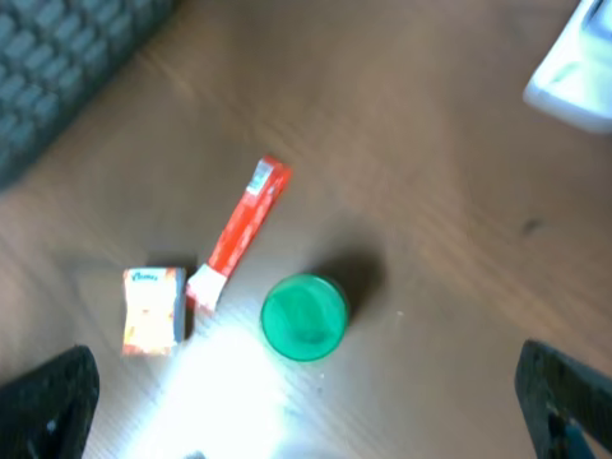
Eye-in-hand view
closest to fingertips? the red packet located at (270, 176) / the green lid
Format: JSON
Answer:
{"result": "green lid"}
